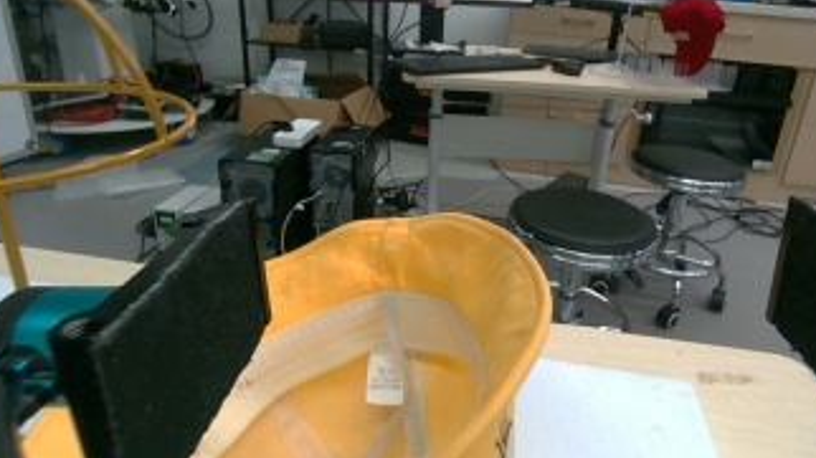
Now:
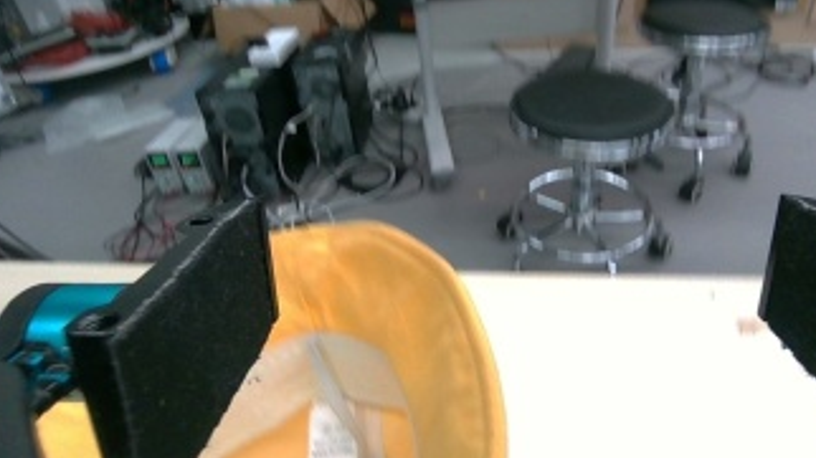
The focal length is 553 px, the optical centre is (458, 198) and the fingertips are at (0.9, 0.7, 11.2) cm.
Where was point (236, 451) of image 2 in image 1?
[301, 384]
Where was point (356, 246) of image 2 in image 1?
[433, 227]
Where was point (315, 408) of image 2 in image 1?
[373, 355]
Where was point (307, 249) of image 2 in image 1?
[390, 230]
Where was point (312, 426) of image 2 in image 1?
[370, 367]
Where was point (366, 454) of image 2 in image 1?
[410, 392]
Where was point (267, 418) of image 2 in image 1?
[334, 358]
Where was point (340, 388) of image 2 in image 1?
[400, 337]
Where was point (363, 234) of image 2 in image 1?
[440, 219]
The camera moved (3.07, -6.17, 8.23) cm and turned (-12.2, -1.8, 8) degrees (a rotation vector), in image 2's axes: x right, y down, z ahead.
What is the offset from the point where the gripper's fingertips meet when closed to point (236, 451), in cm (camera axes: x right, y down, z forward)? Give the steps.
Same point in image 1: (301, 384)
Lens distortion: small
Without the rotation = (301, 384) rotated by (12.2, 1.8, -8) degrees = (345, 277)
Parallax in y = 277 - 451 = -174 px
Pixels from centre = 277 - 198 = 79 px
Depth = (focal length * move down - pixels from centre * move ahead) / parallax = (553 * (-6.17) - 79 * 8.23) / (-174) = (-3412.01 - 650.17) / (-174) = -4062.18 / (-174) = 23.3 cm
Right of the camera = (x - centre x) * depth / focal length = (236 - 458) * 23.3 / 553 = -9.4 cm
Down from the camera = (y - centre y) * depth / focal length = (451 - 198) * 23.3 / 553 = 10.7 cm
From the fingertips = (right, down, depth) - fingertips = (-9.4, 10.7, 23.3) - (0.9, 0.7, 11.2) = (-10.3, 10.0, 12.1) cm
Would closing now pinch that exact spot? no
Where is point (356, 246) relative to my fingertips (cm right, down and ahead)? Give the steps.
Same point in image 1: (433, 227)
Lens distortion: small
Without the rotation = (433, 227) rotated by (12.2, 1.8, -8) degrees = (446, 111)
Parallax in y = 111 - 246 = -135 px
Pixels from centre = 111 - 198 = -87 px
Depth = (focal length * move down - pixels from centre * move ahead) / parallax = (553 * (-6.17) - (-87) * 8.23) / (-135) = (-3412.01 - (-716.01)) / (-135) = -2696 / (-135) = 20.0 cm
Right of the camera = (x - centre x) * depth / focal length = (356 - 458) * 20.0 / 553 = -3.7 cm
Down from the camera = (y - centre y) * depth / focal length = (246 - 198) * 20.0 / 553 = 1.7 cm
From the fingertips = (right, down, depth) - fingertips = (-3.7, 1.7, 20.0) - (0.9, 0.7, 11.2) = (-4.6, 1.0, 8.8) cm
Would closing now pinch that exact spot? no
